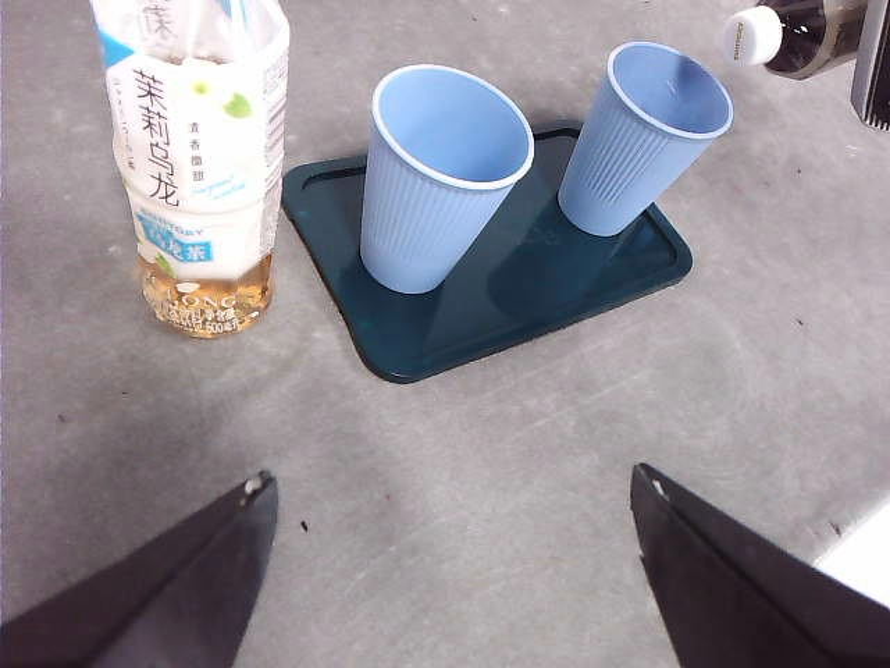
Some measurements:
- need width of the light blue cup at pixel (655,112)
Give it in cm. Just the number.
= 7.2
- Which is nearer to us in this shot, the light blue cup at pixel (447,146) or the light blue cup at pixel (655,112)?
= light blue cup at pixel (447,146)
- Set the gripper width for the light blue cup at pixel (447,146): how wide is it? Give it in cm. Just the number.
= 7.4
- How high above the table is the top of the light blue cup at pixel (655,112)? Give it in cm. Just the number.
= 10.8
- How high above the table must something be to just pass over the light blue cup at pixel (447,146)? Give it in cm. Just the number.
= 11.1
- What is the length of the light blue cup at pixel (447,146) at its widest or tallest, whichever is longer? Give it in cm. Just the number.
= 11.7
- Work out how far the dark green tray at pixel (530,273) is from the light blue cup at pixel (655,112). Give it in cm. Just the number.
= 14.2
